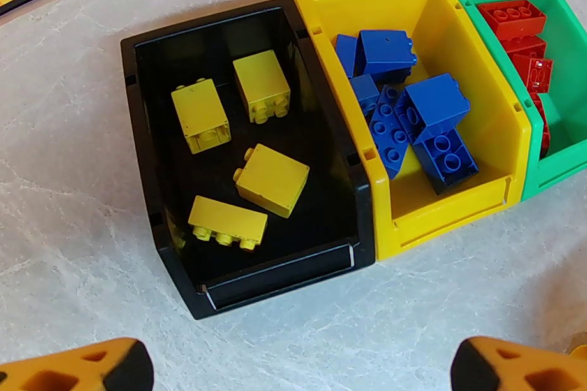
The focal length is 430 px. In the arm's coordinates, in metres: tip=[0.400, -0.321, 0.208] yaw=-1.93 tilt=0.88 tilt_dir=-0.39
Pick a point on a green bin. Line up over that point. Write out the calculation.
Green bin: pixel (574, 160)
Going straight down, the gripper lands at: (260, 328)
Gap right in the image: about 0.247 m
Gap up in the image: about 0.105 m
Image right, in the arm's axes = (cos(yaw), sin(yaw)) = (cos(-1.93), sin(-1.93)) = (-0.352, -0.936)
Image up, in the arm's axes = (-sin(yaw), cos(yaw)) = (0.936, -0.352)
Move = gap right * image right + gap up * image up = 0.247 * (-0.352, -0.936) + 0.105 * (0.936, -0.352) = (0.011, -0.268) m
Target = tip + move = (0.400, -0.321) + (0.011, -0.268) = (0.411, -0.589) m
Length of the move = sqrt(0.011^2 + (-0.268)^2) = 0.268 m
Already lined up (within 0.02 m)? 0.268 >= 0.02, so no
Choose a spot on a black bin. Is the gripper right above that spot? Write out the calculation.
Black bin: pixel (275, 286)
Going straight down, the gripper lands at: (260, 328)
Gap right in the image: about 0.009 m
Gap up in the image: about 0.027 m
Image right, in the arm's axes = (cos(yaw), sin(yaw)) = (cos(-1.93), sin(-1.93)) = (-0.352, -0.936)
Image up, in the arm's axes = (-sin(yaw), cos(yaw)) = (0.936, -0.352)
Move = gap right * image right + gap up * image up = 0.009 * (-0.352, -0.936) + 0.027 * (0.936, -0.352) = (0.022, -0.018) m
Target = tip + move = (0.400, -0.321) + (0.022, -0.018) = (0.422, -0.339) m
Length of the move = sqrt(0.022^2 + (-0.018)^2) = 0.028 m
Lined up (within 0.02 m)? 0.028 >= 0.02, so no
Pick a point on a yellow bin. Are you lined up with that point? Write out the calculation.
Yellow bin: pixel (447, 217)
Going straight down, the gripper lands at: (260, 328)
Gap right in the image: about 0.121 m
Gap up in the image: about 0.067 m
Image right, in the arm's axes = (cos(yaw), sin(yaw)) = (cos(-1.93), sin(-1.93)) = (-0.352, -0.936)
Image up, in the arm's axes = (-sin(yaw), cos(yaw)) = (0.936, -0.352)
Move = gap right * image right + gap up * image up = 0.121 * (-0.352, -0.936) + 0.067 * (0.936, -0.352) = (0.020, -0.137) m
Target = tip + move = (0.400, -0.321) + (0.020, -0.137) = (0.420, -0.458) m
Length of the move = sqrt(0.020^2 + (-0.137)^2) = 0.138 m
Lined up (within 0.02 m)? 0.138 >= 0.02, so no
